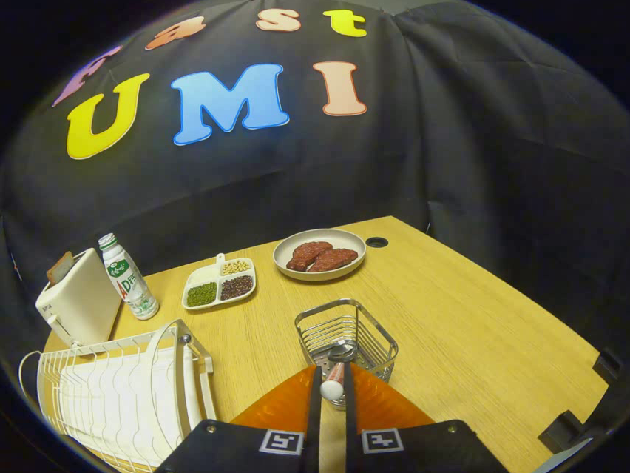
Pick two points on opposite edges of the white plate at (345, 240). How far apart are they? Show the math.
Physical span ~ 19.4 cm
Edge pixels: (273, 255), (364, 255)
Span in the image = 364 - 273 = 91 px
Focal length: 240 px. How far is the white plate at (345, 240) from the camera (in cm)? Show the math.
Distance = focal length * physical span / span in the image = 240 * 19.4 / 91 = 51.2 cm
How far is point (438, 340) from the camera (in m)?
0.284
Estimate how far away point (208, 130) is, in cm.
50.9
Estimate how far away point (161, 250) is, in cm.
59.1
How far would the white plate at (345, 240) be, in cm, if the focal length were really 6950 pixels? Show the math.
Distance = focal length * physical span / span in the image = 6950 * 19.4 / 91 = 1481.6 cm
